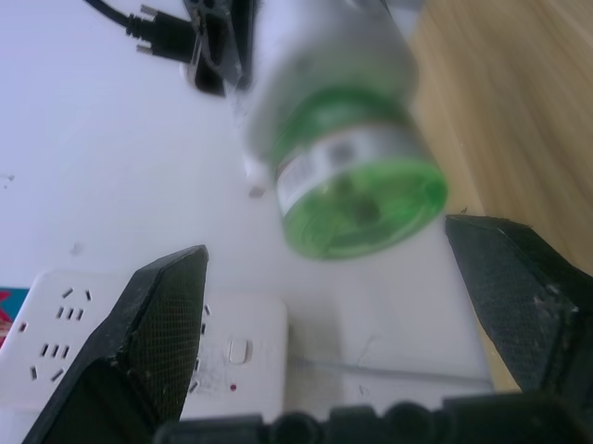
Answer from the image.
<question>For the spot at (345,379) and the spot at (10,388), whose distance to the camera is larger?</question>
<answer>the spot at (345,379)</answer>
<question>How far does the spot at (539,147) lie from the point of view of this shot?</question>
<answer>271mm</answer>
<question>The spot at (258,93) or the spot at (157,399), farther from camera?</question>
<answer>the spot at (258,93)</answer>
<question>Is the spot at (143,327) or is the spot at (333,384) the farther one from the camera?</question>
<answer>the spot at (333,384)</answer>
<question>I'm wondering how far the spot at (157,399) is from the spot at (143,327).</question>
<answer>15mm</answer>
